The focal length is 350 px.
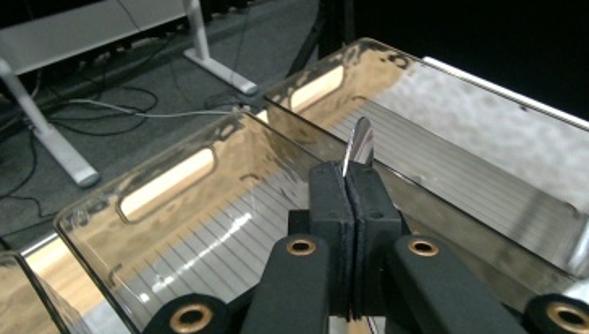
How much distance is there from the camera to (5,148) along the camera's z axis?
4.529ft

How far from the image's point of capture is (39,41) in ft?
4.21

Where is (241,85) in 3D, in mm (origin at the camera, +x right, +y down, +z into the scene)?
(-239, -373, 1619)

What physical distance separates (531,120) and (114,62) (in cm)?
188.9

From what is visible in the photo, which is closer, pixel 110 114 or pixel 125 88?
pixel 110 114

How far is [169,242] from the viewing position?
29.1 cm

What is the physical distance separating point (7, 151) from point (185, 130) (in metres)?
0.66

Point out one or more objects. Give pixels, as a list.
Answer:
- spoon (361, 145)

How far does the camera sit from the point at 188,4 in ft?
5.08

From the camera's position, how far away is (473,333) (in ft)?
0.16

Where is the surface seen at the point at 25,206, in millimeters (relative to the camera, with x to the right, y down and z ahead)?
(-890, 131, 1190)

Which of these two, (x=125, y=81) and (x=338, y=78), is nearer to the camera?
(x=338, y=78)

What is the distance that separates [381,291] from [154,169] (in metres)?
0.22

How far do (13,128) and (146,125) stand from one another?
0.52 meters

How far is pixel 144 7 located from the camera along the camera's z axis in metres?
1.48

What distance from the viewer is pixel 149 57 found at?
5.891ft

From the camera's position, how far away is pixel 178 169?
0.28 metres

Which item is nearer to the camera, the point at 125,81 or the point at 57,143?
the point at 57,143
